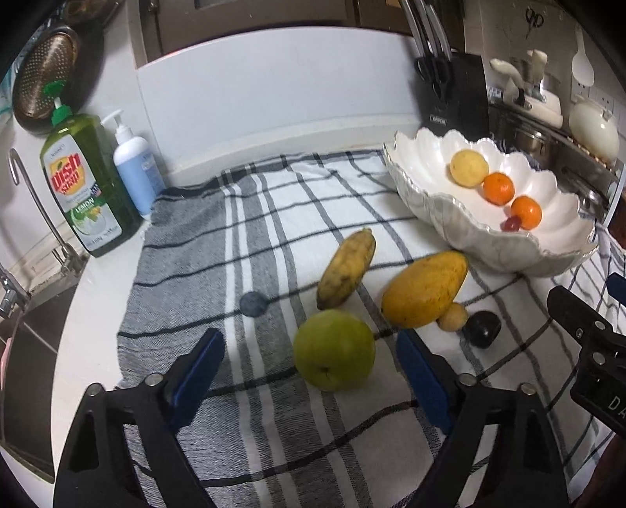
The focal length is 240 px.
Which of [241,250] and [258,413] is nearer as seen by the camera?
[258,413]

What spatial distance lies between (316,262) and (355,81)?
36.9 centimetres

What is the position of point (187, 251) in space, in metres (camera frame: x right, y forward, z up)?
(-0.138, 0.247, 0.017)

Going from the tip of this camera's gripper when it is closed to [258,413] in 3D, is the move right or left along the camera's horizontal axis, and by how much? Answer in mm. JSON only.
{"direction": "left", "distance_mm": 33}

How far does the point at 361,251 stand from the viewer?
0.190 metres

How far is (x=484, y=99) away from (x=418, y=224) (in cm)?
37.4

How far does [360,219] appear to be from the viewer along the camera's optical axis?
25.8 cm

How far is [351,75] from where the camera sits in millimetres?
333

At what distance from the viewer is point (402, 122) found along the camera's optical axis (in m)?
0.417

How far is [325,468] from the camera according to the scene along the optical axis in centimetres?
10.3

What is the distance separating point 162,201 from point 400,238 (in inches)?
12.85

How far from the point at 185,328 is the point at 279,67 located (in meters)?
0.399

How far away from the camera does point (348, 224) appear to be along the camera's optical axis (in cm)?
25.4

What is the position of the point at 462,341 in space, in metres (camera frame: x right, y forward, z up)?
(0.113, 0.147, -0.056)

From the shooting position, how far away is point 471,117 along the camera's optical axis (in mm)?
323

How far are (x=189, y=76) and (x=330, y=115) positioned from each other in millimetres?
263

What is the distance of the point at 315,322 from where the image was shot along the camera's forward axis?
0.128 m

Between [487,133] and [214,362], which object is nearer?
[214,362]

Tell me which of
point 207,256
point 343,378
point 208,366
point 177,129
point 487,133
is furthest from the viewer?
point 487,133

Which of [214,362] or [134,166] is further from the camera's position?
[134,166]

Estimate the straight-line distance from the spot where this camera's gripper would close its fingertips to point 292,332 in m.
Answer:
0.046

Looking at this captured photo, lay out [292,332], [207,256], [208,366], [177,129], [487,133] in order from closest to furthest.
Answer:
[208,366] → [292,332] → [207,256] → [177,129] → [487,133]

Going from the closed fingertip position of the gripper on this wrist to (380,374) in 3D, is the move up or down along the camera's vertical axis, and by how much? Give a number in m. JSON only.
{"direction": "down", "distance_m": 0.036}

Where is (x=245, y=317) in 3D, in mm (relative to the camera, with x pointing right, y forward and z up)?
(-52, 185, -41)

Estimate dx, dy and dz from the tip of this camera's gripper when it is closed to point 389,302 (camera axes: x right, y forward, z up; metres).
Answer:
(0.051, 0.018, 0.011)

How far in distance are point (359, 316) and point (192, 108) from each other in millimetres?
389

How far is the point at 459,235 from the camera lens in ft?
0.544
